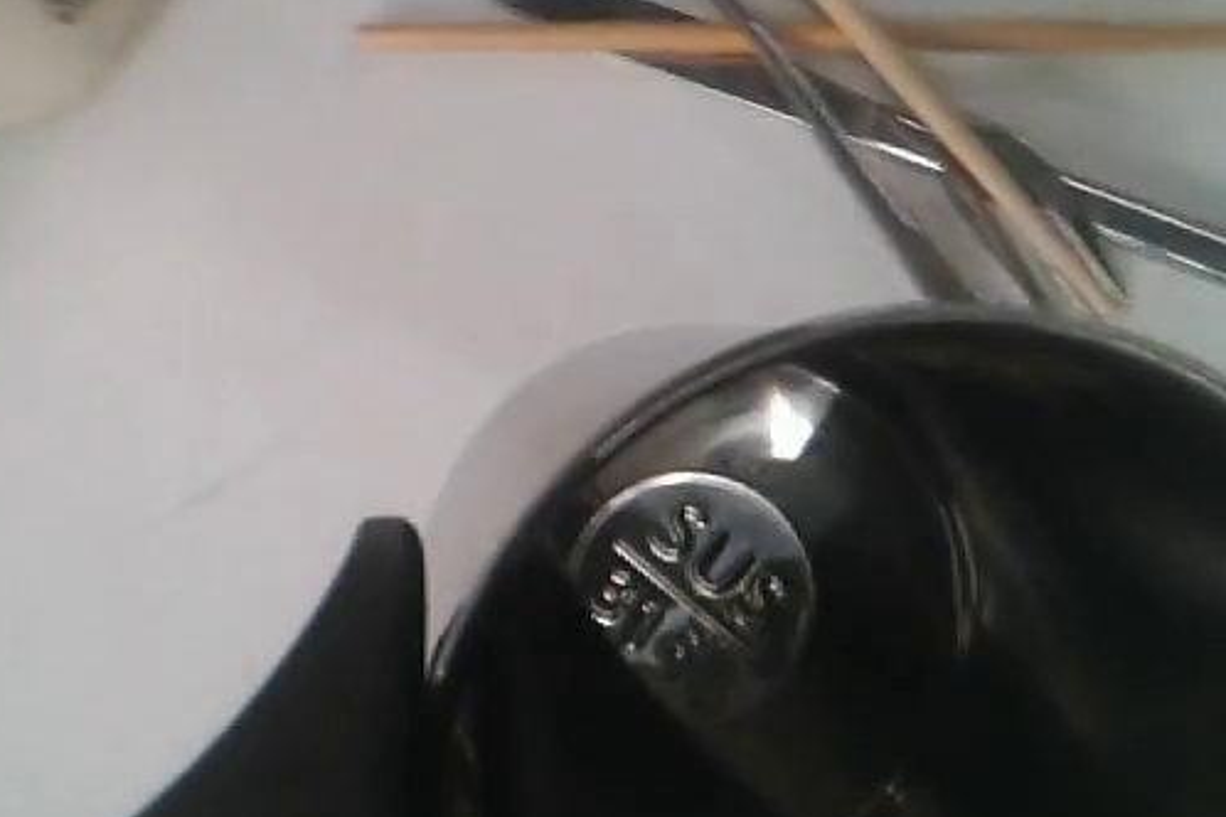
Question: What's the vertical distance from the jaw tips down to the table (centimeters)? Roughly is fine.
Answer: Approximately 16 centimeters.

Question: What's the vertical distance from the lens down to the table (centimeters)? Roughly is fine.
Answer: Approximately 29 centimeters.

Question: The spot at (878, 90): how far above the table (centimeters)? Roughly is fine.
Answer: Approximately 0 centimeters.

